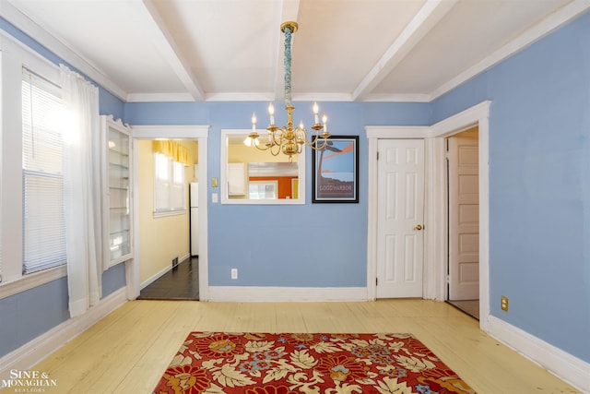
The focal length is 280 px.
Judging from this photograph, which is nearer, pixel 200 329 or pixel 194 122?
pixel 200 329

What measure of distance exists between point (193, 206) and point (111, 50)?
3.91 metres

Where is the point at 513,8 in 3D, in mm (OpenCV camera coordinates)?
(1492, -1287, 1899)

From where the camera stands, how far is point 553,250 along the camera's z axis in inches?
79.7

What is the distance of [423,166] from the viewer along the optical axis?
3.49m

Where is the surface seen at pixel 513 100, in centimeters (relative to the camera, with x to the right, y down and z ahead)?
(184, -82, 234)

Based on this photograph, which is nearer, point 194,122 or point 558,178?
point 558,178

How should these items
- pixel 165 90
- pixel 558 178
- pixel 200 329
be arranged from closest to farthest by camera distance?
pixel 558 178 → pixel 200 329 → pixel 165 90

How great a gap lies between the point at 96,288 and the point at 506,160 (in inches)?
152

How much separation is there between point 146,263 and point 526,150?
4559 mm

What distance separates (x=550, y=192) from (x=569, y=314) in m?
0.86

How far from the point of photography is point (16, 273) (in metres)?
1.93

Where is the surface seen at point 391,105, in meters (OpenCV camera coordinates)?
(1.22, -1.15, 3.51)

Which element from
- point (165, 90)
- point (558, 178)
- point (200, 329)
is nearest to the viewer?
point (558, 178)

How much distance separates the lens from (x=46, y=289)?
7.27 feet

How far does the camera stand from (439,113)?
3.35 m

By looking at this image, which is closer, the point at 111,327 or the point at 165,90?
the point at 111,327

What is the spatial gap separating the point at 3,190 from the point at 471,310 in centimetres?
434

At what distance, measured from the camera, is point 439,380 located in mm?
1923

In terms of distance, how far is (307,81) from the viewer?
3.08 meters

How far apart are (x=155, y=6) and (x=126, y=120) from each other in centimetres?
201

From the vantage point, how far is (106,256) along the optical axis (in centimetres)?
279

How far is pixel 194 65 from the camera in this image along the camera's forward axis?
2.71 metres
